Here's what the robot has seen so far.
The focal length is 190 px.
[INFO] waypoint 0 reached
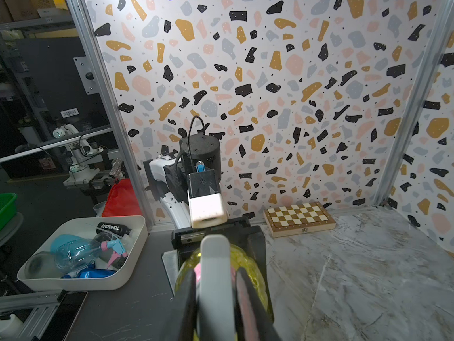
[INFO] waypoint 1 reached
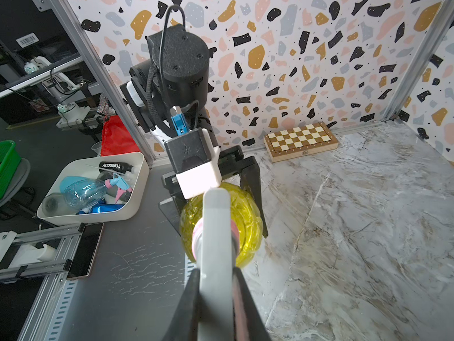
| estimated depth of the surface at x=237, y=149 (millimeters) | 234 |
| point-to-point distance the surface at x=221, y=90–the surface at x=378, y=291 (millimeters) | 675 |
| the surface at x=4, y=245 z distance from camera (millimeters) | 615 |
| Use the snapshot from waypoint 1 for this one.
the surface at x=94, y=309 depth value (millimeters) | 498 |
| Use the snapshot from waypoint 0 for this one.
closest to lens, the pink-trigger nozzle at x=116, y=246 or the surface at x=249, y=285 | surface at x=249, y=285 |
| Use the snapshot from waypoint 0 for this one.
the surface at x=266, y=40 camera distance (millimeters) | 593 |
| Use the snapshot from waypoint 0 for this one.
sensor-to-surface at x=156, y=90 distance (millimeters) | 608 |
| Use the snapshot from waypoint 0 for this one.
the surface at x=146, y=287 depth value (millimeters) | 593 |
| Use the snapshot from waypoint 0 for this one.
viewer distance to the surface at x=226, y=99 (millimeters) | 652 |
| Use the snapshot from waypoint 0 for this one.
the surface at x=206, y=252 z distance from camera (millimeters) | 85 |
